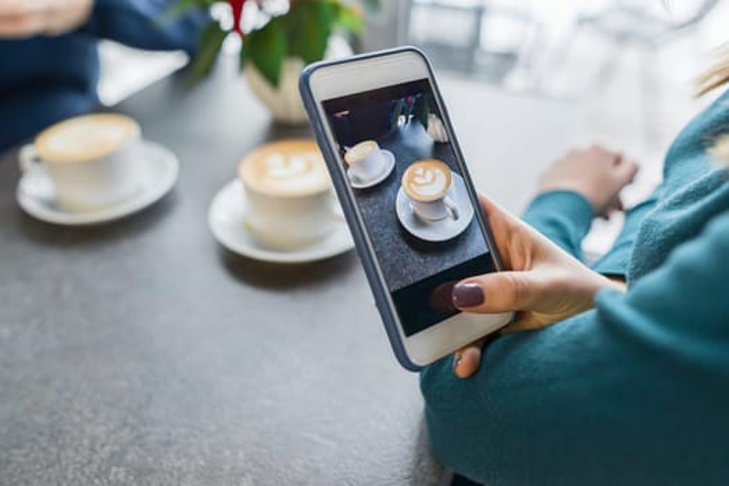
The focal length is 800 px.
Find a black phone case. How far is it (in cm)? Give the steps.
Pixel: (352, 207)
Endpoints: (352, 57), (415, 368)
Size in the image = sqrt((415 - 352)^2 + (368 - 57)^2) = 317 px
True size: about 15.4 cm
Distance = focal length * true size / size in the image = 800 * 15.4 / 317 = 38.9 cm
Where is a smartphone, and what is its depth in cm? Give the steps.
Pixel: (403, 197)
Endpoints: (358, 56), (453, 350)
Size in the image = sqrt((453 - 358)^2 + (350 - 56)^2) = 309 px
True size: about 15.7 cm
Distance = focal length * true size / size in the image = 800 * 15.7 / 309 = 40.6 cm
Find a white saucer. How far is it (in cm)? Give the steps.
Pixel: (146, 195)
Endpoints: (22, 208), (178, 172)
Size in the image = sqrt((178 - 22)^2 + (208 - 172)^2) = 160 px
True size: about 12.7 cm
Distance = focal length * true size / size in the image = 800 * 12.7 / 160 = 63.5 cm
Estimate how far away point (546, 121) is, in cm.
75.0
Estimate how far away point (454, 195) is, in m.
0.433
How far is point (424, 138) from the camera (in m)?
0.426
